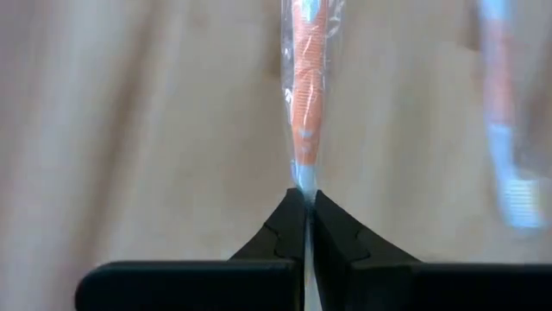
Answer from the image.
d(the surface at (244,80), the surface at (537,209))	21.3 cm.
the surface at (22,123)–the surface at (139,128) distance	5.5 cm.
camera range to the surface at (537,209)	18.8 cm.
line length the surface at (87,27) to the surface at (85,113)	4.2 cm.
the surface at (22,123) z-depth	13.7 cm.
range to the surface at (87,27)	13.7 cm.
